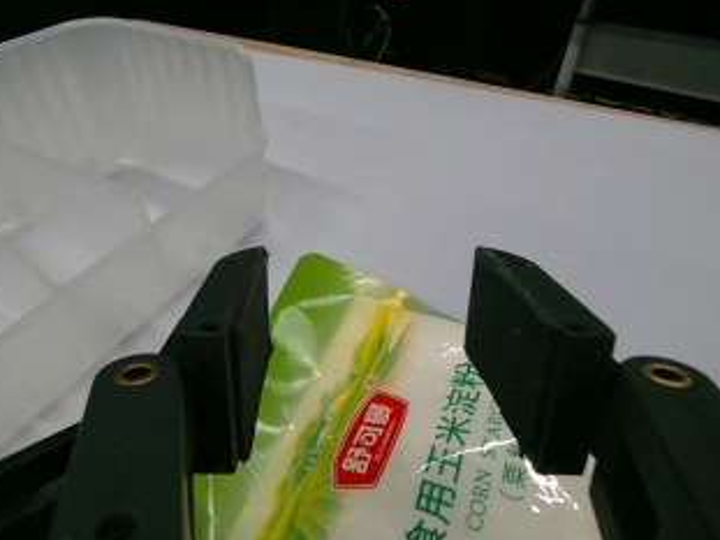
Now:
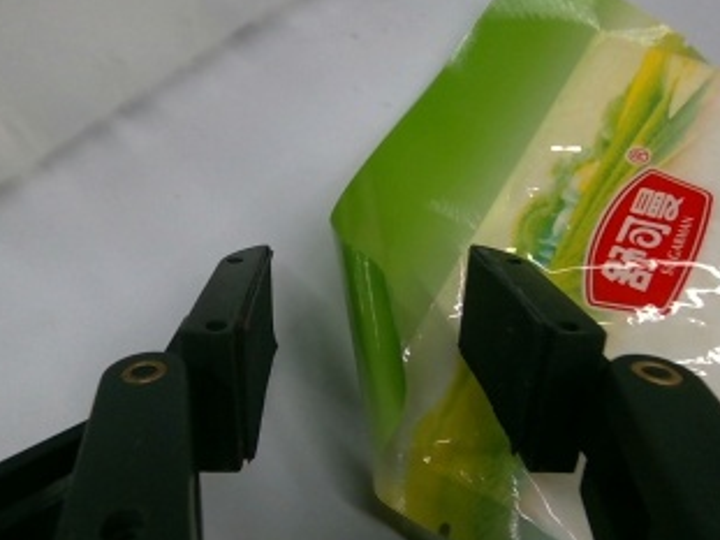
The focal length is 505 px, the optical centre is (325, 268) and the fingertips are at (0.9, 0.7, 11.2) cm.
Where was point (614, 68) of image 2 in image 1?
[360, 322]
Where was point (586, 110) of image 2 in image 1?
[344, 353]
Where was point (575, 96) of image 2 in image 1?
[338, 344]
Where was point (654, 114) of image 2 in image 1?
[380, 352]
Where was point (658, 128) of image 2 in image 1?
[382, 361]
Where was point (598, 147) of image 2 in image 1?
[349, 379]
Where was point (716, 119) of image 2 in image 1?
[412, 350]
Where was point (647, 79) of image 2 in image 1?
[377, 328]
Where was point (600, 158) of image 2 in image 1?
[350, 387]
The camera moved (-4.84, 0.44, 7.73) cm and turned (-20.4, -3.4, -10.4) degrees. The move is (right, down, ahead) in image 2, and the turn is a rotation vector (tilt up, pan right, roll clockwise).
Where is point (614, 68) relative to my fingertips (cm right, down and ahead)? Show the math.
Match in image 1: (360, 322)
Lens distortion: small
With the camera's turn undone = (360, 322) rotated by (20.4, 3.4, 10.4) degrees = (398, 149)
Parallax in x = 398 - 614 = -216 px
Pixels from centre = 398 - 325 = 73 px
Depth = (focal length · move right - pixels from centre · move ahead) / parallax = (505 · (-4.84) - 73 · 7.73) / (-216) = (-2444.2 - 564.29) / (-216) = -3008.49 / (-216) = 13.9 cm
Right of the camera = (x - centre x) · depth / focal length = (614 - 325) · 13.9 / 505 = 8.0 cm
Down from the camera = (y - centre y) · depth / focal length = (68 - 268) · 13.9 / 505 = -5.5 cm
From the fingertips = (right, down, depth) - fingertips = (8.0, -5.5, 13.9) - (0.9, 0.7, 11.2) = (7.1, -6.2, 2.7) cm
Is that point where the fingertips would close? no
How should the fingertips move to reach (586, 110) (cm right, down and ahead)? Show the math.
Match in image 1: (344, 353)
Lens distortion: small
With the camera's turn undone = (344, 353) rotated by (20.4, 3.4, 10.4) degrees = (375, 177)
Parallax in x = 375 - 586 = -211 px
Pixels from centre = 375 - 325 = 50 px
Depth = (focal length · move right - pixels from centre · move ahead) / parallax = (505 · (-4.84) - 50 · 7.73) / (-211) = (-2444.2 - 386.5) / (-211) = -2830.7 / (-211) = 13.4 cm
Right of the camera = (x - centre x) · depth / focal length = (586 - 325) · 13.4 / 505 = 6.9 cm
Down from the camera = (y - centre y) · depth / focal length = (110 - 268) · 13.4 / 505 = -4.2 cm
From the fingertips = (right, down, depth) - fingertips = (6.9, -4.2, 13.4) - (0.9, 0.7, 11.2) = (6.0, -4.9, 2.2) cm
Is that point where the fingertips would close? no
